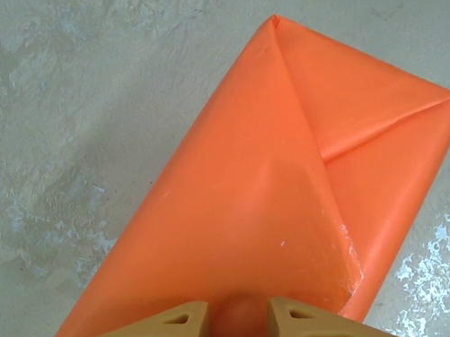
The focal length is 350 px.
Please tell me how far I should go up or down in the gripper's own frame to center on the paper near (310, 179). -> In the end effector's frame, the vertical correction needed to align with the paper near (310, 179) is 3.3 centimeters up.
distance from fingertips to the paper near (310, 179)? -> The Euclidean distance from the gripper fingertips to the paper near (310, 179) is 4.1 centimeters.
